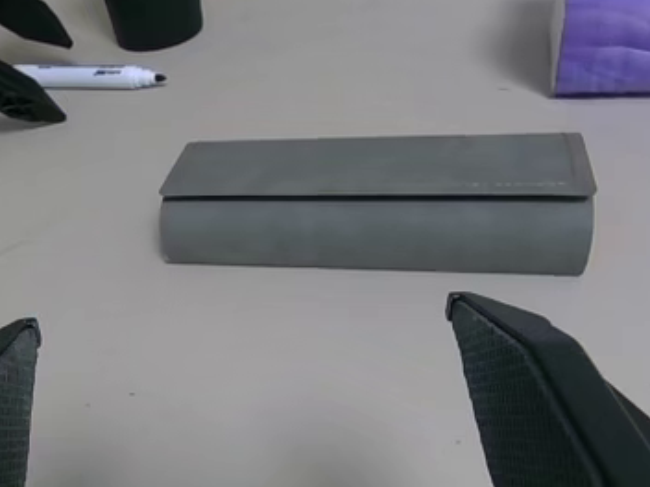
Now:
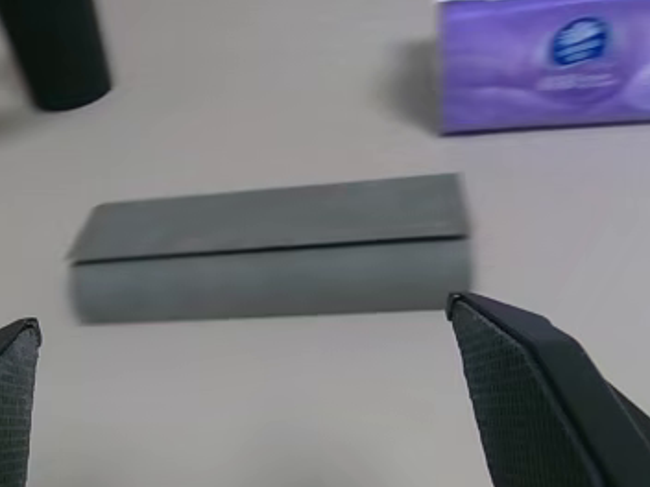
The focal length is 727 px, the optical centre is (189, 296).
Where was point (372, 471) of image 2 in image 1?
[464, 433]
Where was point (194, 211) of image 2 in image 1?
[291, 154]
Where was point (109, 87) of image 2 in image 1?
[199, 29]
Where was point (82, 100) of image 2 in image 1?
[169, 41]
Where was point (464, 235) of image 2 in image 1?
[583, 196]
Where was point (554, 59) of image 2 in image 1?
out of view
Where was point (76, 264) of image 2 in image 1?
[166, 200]
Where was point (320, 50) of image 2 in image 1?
[424, 3]
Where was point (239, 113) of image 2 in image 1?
[334, 63]
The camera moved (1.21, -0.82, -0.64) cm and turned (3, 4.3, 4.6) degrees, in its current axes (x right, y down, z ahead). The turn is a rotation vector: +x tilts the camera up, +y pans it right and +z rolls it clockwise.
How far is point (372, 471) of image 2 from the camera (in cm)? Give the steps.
Same point in image 1: (464, 433)
Lens distortion: small
With the camera's turn undone = (464, 433) rotated by (-3, -4.3, -4.6) degrees = (417, 449)
Parallax in x = 417 - 372 = 45 px
Pixels from centre = 417 - 189 = 228 px
Depth = (focal length · move right - pixels from centre · move ahead) / parallax = (727 · 1.21 - 228 · (-0.64)) / 45 = (879.67 - (-145.92)) / 45 = 1025.59 / 45 = 22.8 cm
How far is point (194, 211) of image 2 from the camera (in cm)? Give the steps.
Same point in image 1: (291, 154)
Lens distortion: small
With the camera's turn undone = (291, 154) rotated by (-3, -4.3, -4.6) degrees = (225, 189)
Parallax in x = 225 - 194 = 31 px
Pixels from centre = 225 - 189 = 36 px
Depth = (focal length · move right - pixels from centre · move ahead) / parallax = (727 · 1.21 - 36 · (-0.64)) / 31 = (879.67 - (-23.04)) / 31 = 902.71 / 31 = 29.1 cm
